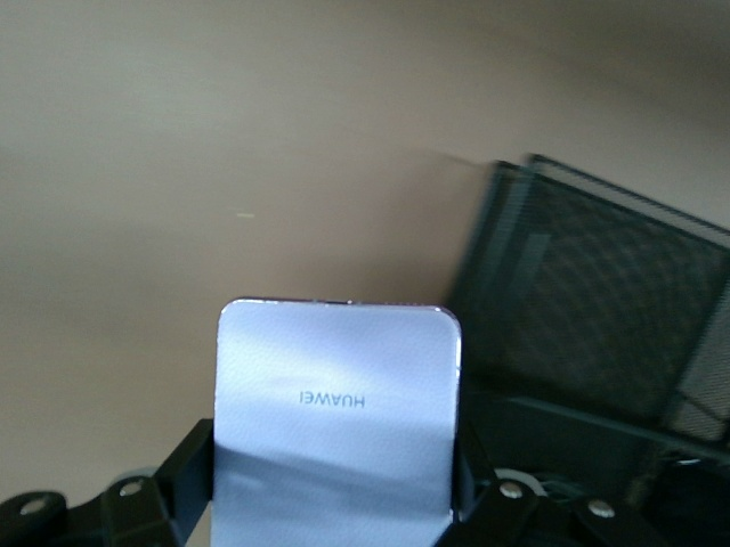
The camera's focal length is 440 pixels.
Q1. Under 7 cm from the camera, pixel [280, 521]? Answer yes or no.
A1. No.

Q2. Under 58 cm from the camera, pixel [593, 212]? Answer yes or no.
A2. Yes.

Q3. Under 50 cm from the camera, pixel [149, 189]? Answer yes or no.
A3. Yes.

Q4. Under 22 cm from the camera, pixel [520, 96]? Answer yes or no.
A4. No.

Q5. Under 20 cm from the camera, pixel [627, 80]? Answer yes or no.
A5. No.

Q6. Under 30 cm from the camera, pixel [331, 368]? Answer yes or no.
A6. Yes.

